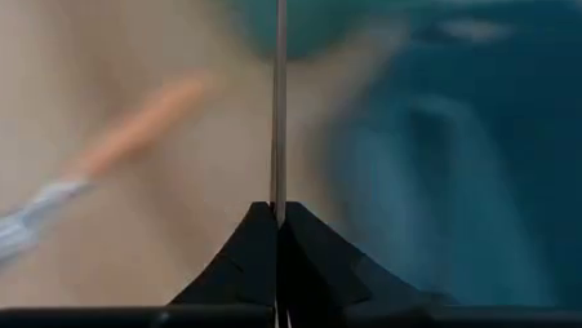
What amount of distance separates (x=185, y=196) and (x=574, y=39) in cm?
27.2

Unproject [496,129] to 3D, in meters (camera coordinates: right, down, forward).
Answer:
(0.163, -0.028, 0.355)

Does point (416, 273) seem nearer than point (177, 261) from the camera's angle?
No

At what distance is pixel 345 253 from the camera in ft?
0.26

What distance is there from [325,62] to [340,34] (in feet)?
0.10

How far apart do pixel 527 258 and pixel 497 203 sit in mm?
47

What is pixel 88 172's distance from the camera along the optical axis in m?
0.25

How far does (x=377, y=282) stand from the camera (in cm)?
6.9

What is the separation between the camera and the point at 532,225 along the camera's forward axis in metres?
0.35

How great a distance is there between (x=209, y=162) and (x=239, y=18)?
116 millimetres

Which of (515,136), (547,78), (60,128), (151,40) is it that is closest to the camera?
(60,128)

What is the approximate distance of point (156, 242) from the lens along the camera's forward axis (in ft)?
0.84

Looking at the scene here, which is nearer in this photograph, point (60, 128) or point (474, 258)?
point (60, 128)

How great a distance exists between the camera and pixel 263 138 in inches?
11.75

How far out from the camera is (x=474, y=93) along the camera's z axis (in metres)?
0.35

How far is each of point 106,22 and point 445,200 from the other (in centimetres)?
28.4

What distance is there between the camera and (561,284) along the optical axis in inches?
13.32

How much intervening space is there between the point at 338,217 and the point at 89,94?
0.619 ft

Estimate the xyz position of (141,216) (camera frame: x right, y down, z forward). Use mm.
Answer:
(-94, 33, 255)

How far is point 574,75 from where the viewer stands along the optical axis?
0.982ft

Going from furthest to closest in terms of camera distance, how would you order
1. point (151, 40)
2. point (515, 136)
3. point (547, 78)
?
point (515, 136), point (547, 78), point (151, 40)

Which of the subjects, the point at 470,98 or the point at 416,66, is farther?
the point at 470,98

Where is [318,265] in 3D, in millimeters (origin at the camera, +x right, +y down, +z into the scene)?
(4, 17, 74)
